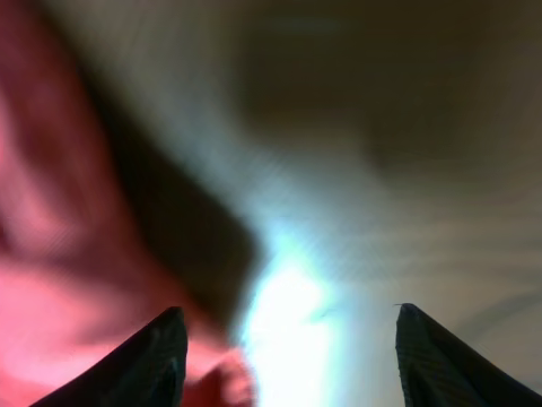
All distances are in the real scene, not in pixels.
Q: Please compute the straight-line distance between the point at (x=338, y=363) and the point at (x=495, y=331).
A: 6.7 centimetres
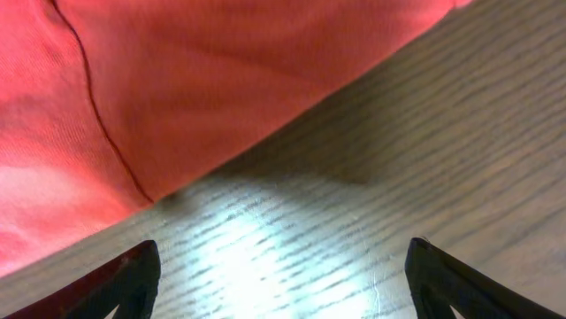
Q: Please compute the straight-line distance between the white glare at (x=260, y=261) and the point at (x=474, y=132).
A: 10.7 centimetres
